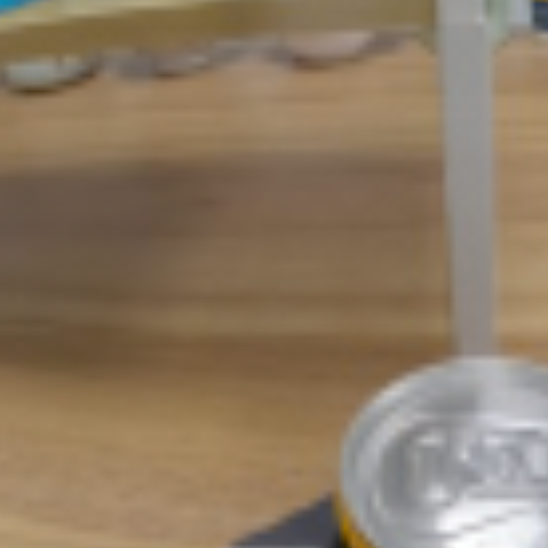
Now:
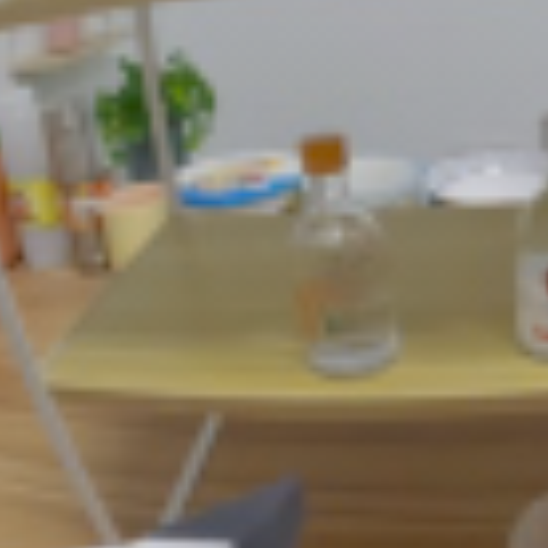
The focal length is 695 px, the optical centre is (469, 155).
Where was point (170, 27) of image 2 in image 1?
out of view
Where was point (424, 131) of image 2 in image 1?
out of view
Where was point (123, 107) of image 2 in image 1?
out of view
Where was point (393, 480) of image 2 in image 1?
out of view
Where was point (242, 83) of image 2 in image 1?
out of view
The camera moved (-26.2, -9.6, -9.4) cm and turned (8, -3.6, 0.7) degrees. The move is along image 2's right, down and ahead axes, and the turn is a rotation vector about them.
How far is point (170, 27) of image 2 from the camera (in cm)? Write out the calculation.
In image 1: out of view, so can't triangulate
Depth by eye ≈ 202.6 cm
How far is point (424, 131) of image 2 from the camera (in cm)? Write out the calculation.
In image 1: out of view, so can't triangulate
Depth by eye ≈ 213.8 cm
